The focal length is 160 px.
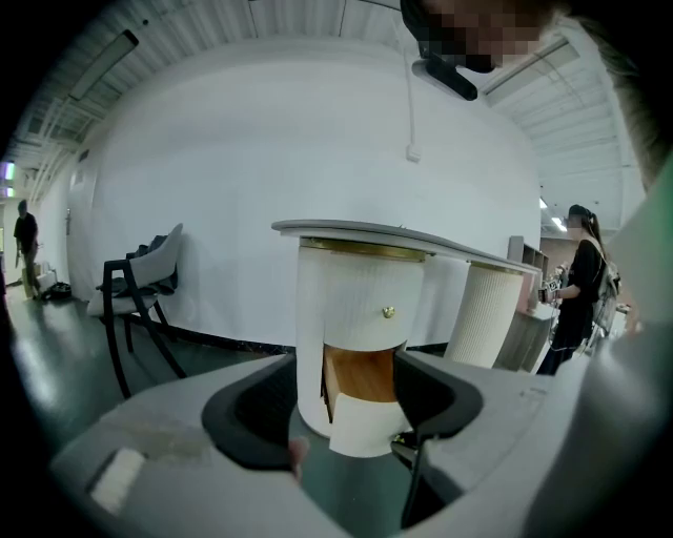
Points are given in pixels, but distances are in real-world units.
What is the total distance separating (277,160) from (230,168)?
0.827 ft

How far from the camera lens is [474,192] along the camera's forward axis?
854 millimetres

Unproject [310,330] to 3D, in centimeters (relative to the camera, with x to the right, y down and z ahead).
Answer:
(-7.9, 14.1, 38.1)

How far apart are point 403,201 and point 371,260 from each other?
680 mm

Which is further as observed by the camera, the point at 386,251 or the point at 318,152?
the point at 318,152

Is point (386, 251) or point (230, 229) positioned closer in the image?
point (386, 251)

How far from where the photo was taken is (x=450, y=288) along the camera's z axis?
3.069 ft

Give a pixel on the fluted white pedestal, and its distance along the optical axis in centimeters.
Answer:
(310,306), 36.8 centimeters

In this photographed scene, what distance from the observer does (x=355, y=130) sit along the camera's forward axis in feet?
2.232

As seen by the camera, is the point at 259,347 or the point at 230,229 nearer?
the point at 230,229

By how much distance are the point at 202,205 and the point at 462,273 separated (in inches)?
64.10

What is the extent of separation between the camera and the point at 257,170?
65.5 cm

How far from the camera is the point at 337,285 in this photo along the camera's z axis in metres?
0.326

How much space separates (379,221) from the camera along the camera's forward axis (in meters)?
0.796

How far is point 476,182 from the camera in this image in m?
0.842

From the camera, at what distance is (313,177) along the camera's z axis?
2.316 ft

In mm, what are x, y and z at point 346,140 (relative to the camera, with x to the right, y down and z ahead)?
(22, -710, 686)

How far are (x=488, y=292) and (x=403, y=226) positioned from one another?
1.749 feet
